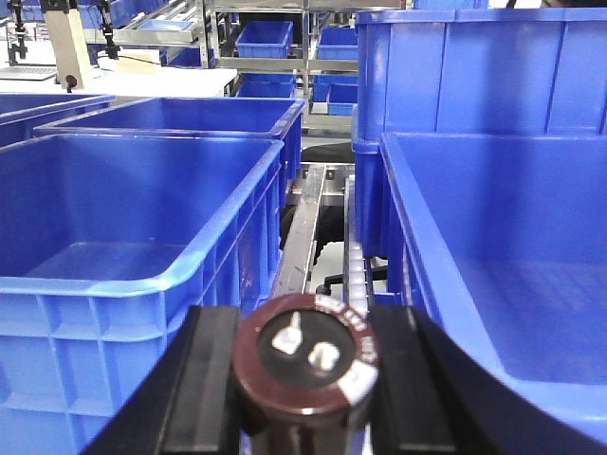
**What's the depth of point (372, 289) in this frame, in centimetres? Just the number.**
57.4

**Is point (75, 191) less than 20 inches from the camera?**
No.

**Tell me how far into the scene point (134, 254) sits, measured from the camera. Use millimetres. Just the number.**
637

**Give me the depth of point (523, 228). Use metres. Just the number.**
0.587

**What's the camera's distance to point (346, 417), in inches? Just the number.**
3.2

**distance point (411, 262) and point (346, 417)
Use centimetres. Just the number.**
21.9

